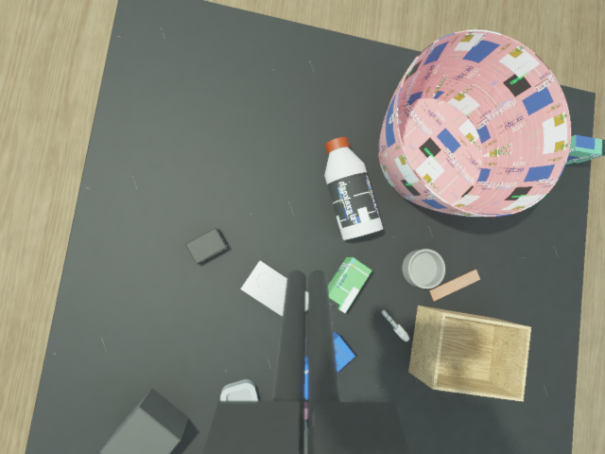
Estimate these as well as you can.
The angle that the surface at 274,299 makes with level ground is 0 degrees.
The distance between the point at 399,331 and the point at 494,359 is 14.4 centimeters.
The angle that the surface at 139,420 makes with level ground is 0 degrees.
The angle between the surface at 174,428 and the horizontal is 89 degrees.
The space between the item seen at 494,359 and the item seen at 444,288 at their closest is 1.0 centimeters.
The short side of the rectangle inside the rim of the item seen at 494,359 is 8.4 centimeters.
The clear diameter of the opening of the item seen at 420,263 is 4.8 centimeters.
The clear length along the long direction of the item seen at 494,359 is 11.4 centimeters.
